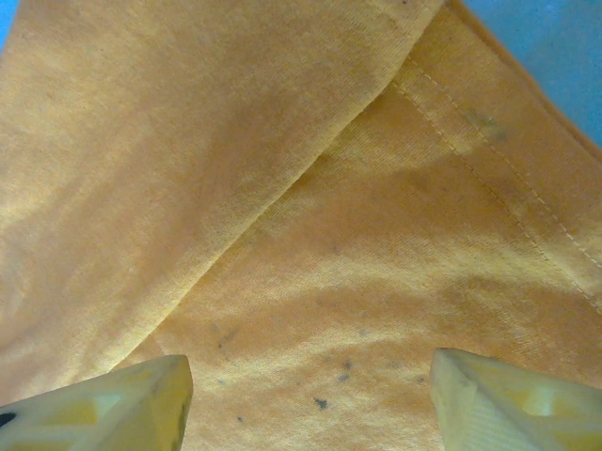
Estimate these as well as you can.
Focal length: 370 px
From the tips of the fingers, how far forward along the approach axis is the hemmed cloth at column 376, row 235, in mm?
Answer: 27 mm
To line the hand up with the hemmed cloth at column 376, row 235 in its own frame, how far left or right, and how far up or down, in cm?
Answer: right: 1.9 cm, then up: 2.5 cm
